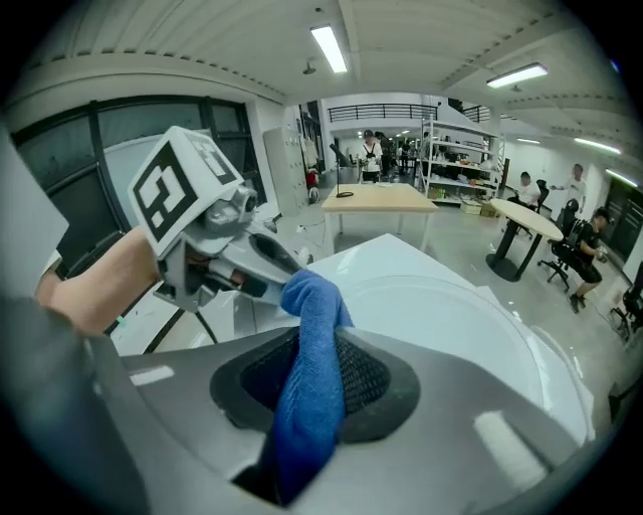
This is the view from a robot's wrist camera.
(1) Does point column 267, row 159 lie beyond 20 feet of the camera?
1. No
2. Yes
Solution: 1. No
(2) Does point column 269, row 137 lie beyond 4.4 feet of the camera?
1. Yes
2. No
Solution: 1. Yes
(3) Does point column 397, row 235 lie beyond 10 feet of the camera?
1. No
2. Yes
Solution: 1. No
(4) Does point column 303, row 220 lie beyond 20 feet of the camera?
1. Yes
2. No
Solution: 2. No
